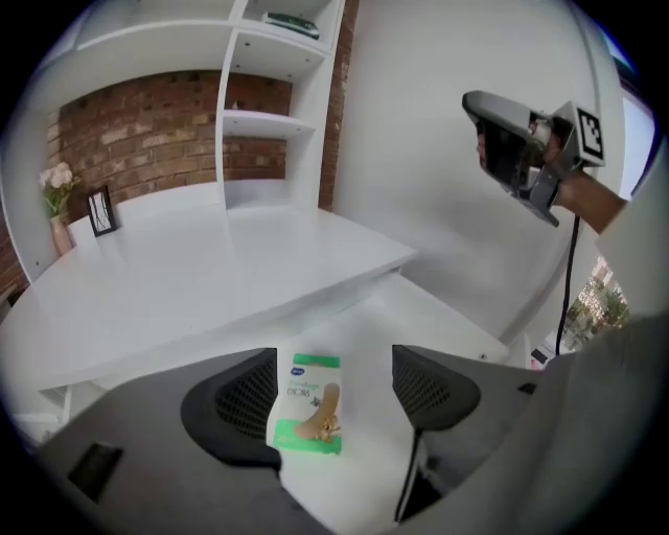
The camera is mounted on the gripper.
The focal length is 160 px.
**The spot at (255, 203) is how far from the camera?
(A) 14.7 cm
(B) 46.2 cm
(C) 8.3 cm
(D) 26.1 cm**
(B)

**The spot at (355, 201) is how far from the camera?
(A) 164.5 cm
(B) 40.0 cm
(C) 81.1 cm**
(C)

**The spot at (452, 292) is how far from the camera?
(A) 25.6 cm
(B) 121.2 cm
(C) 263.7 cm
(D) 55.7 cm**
(D)

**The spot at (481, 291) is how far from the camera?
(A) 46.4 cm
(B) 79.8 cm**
(A)

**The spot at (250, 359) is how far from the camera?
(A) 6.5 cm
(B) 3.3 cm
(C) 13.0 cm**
(A)

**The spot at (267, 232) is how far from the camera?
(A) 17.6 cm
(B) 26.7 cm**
(B)

